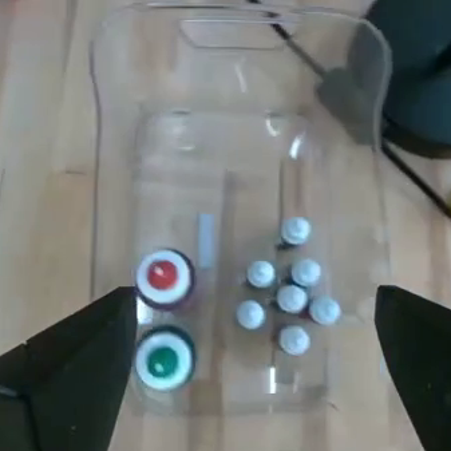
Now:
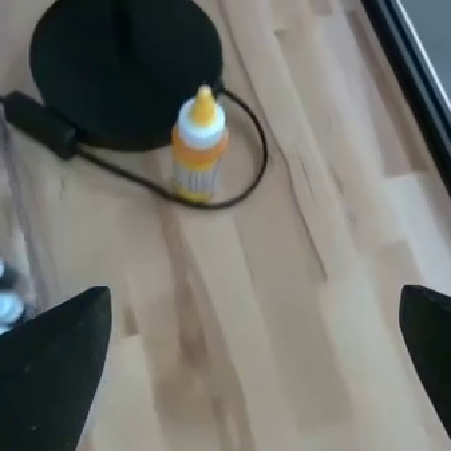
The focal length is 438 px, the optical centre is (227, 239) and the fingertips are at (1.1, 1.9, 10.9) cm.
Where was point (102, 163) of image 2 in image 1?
[396, 160]
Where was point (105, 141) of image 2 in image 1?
[404, 140]
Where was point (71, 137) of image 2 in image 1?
[382, 127]
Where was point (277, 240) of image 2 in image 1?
out of view
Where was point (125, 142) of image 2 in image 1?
[421, 147]
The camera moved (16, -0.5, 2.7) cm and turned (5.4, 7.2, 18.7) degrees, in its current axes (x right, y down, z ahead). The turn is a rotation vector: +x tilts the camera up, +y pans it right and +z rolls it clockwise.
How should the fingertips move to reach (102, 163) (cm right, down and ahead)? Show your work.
Match in image 1: (396, 160)
Lens distortion: small
Corrected for the turn = (396, 160) rotated by (-5.4, -7.2, -18.7) degrees = (309, 165)
Shift in x = 309 - 102 = 207 px
Pixels from centre = 309 - 227 = 82 px
Depth = (focal length × move right - pixels from centre × move ahead) / shift = (438 × 16 - 82 × 2.7) / 207 = (7008 - 221.4) / 207 = 6786.6 / 207 = 32.8 cm
Right of the camera = (x - centre x) × depth / focal length = (102 - 227) × 32.8 / 438 = -9.4 cm
Down from the camera = (y - centre y) × depth / focal length = (163 - 239) × 32.8 / 438 = -5.7 cm
Offset = (right, down, depth) - fingertips = (-9.4, -5.7, 32.8) - (1.1, 1.9, 10.9) = (-10.5, -7.6, 21.9) cm
Between the fingers? no
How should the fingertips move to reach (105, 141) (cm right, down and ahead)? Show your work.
Match in image 1: (404, 140)
Lens distortion: small
Corrected for the turn = (404, 140) rotated by (-5.4, -7.2, -18.7) degrees = (309, 145)
Shift in x = 309 - 105 = 204 px
Pixels from centre = 309 - 227 = 82 px
Depth = (focal length × move right - pixels from centre × move ahead) / shift = (438 × 16 - 82 × 2.7) / 204 = (7008 - 221.4) / 204 = 6786.6 / 204 = 33.3 cm
Right of the camera = (x - centre x) × depth / focal length = (105 - 227) × 33.3 / 438 = -9.3 cm
Down from the camera = (y - centre y) × depth / focal length = (141 - 239) × 33.3 / 438 = -7.5 cm
Offset = (right, down, depth) - fingertips = (-9.3, -7.5, 33.3) - (1.1, 1.9, 10.9) = (-10.4, -9.4, 22.4) cm
Between the fingers? no
